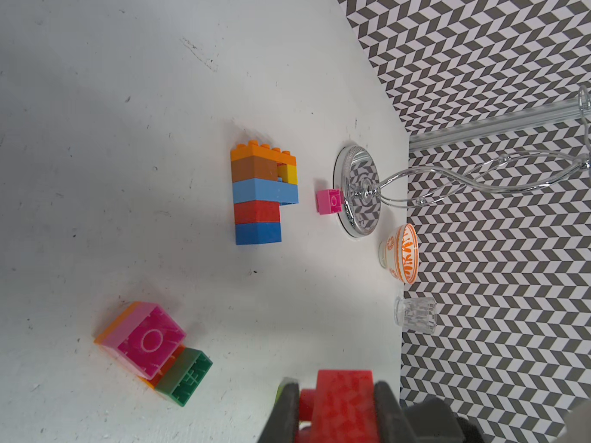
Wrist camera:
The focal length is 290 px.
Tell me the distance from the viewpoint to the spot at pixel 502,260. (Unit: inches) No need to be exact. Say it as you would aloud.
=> twenty-six inches
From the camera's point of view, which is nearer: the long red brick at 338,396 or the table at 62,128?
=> the long red brick
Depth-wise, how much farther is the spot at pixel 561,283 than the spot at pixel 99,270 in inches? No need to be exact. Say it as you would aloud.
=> fifteen inches
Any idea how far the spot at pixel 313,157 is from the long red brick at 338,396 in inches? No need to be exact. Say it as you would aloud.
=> fifteen inches
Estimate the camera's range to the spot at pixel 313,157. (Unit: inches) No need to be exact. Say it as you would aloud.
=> seventeen inches
